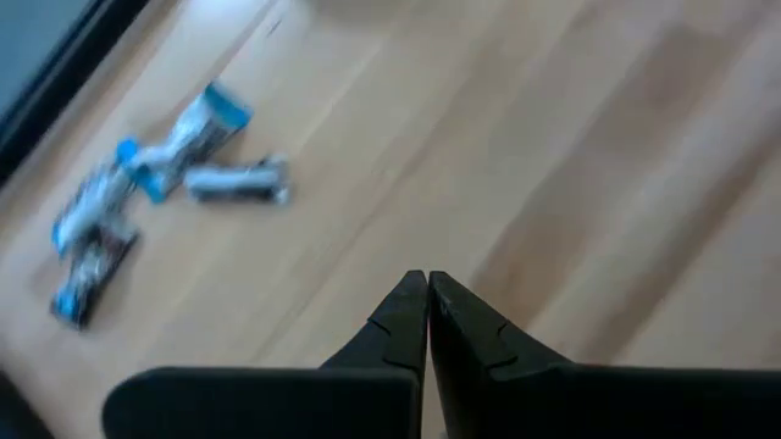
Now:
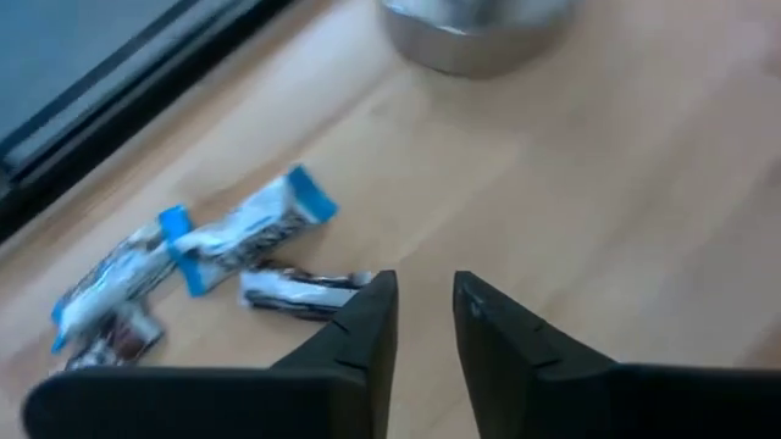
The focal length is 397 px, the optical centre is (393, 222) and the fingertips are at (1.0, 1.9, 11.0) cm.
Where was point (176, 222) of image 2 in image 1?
[127, 149]
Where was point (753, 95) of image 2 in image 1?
out of view
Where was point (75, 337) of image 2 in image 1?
[70, 249]
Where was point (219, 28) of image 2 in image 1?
out of view
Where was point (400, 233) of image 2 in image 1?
[302, 121]
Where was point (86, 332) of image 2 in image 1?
[78, 243]
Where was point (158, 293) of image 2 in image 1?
[129, 204]
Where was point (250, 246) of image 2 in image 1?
[185, 156]
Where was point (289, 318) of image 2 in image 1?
[230, 205]
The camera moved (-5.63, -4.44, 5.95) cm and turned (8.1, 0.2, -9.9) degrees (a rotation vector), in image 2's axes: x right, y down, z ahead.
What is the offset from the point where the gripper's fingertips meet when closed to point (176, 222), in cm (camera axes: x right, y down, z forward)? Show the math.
Same point in image 1: (127, 149)
Lens distortion: small
Corrected for the turn = (127, 149) rotated by (-8.1, -0.2, 9.9) degrees = (143, 162)
Disparity in y = 162 − 222 = -60 px
Pixels from centre = 162 − 222 = -60 px
Depth = (focal length × move down − pixels from centre × move ahead) ÷ disparity = (397 × (-4.44) − (-60) × 5.95) ÷ (-60) = (-1762.68 − (-357)) ÷ (-60) = -1405.68 ÷ (-60) = 23.4 cm
Right of the camera = (x − centre x) × depth ÷ focal length = (176 − 393) × 23.4 ÷ 397 = -12.8 cm
Down from the camera = (y − centre y) × depth ÷ focal length = (222 − 222) × 23.4 ÷ 397 = 0.0 cm
From the fingertips = (right, down, depth) − fingertips = (-12.8, 0.0, 23.4) − (1.0, 1.9, 11.0) = (-13.8, -1.9, 12.4) cm
Is that point where the fingertips would close? no
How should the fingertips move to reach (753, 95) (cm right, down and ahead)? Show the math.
Same point in image 1: out of view, so can't triangulate
Estimated depth ≈ 20.4 cm
Right of the camera ≈ 18.8 cm
Down from the camera ≈ -6.6 cm
From the fingertips = (right, down, depth) − fingertips = (18.8, -6.6, 20.4) − (1.0, 1.9, 11.0) = (17.8, -8.5, 9.4) cm
Is that point where the fingertips would close? no
